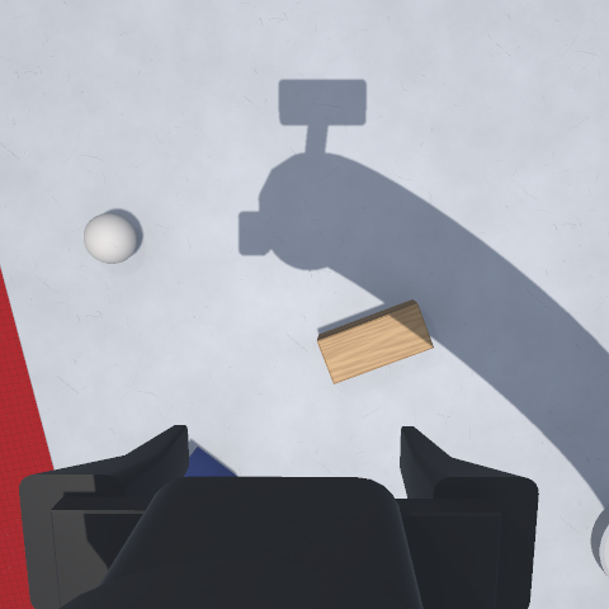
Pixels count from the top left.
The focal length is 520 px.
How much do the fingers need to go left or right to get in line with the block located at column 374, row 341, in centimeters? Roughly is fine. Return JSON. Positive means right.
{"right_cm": 5}
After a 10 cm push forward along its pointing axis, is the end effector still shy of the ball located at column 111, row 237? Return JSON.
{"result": true}
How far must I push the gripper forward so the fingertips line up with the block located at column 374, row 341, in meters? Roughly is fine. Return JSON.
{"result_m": 0.27}
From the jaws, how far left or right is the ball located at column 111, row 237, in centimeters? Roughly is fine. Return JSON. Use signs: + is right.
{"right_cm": -17}
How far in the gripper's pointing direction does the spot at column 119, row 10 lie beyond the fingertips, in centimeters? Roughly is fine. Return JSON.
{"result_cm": 33}
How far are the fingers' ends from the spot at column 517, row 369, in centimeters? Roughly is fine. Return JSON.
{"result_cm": 36}
